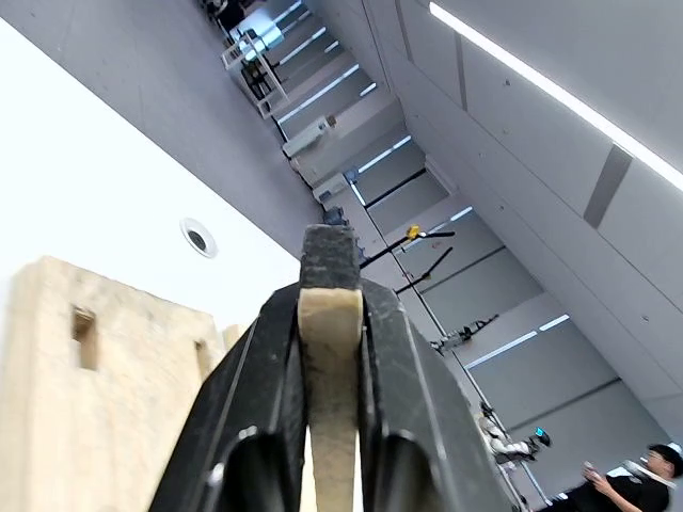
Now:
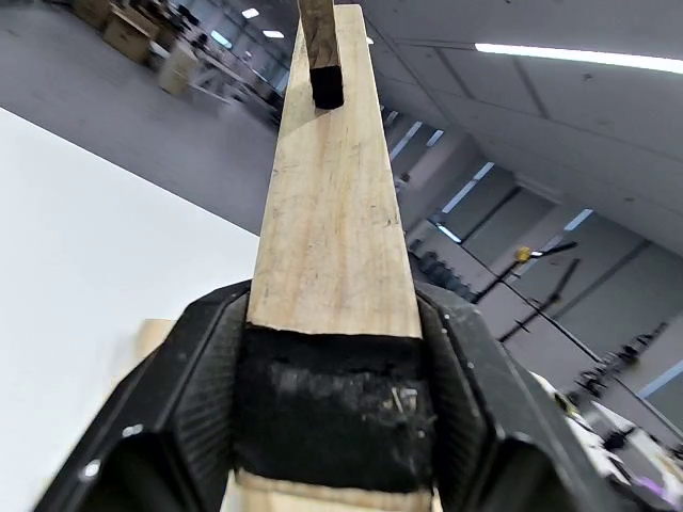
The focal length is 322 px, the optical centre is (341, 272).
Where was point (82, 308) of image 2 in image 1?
out of view
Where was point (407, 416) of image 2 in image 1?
moved
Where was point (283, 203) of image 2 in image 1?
moved
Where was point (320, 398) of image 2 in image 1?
moved
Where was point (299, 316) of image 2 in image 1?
moved
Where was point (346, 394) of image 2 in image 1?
moved
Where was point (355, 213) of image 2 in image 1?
moved
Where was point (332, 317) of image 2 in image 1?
moved
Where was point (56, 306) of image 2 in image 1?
out of view
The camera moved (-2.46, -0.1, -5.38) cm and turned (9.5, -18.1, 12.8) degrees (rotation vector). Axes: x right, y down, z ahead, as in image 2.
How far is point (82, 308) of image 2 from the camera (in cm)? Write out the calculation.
Same point in image 1: out of view, so can't triangulate
Depth ≈ 22.9 cm
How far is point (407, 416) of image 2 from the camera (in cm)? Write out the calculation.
Same point in image 1: it moved, so can't triangulate
Depth ≈ 6.4 cm
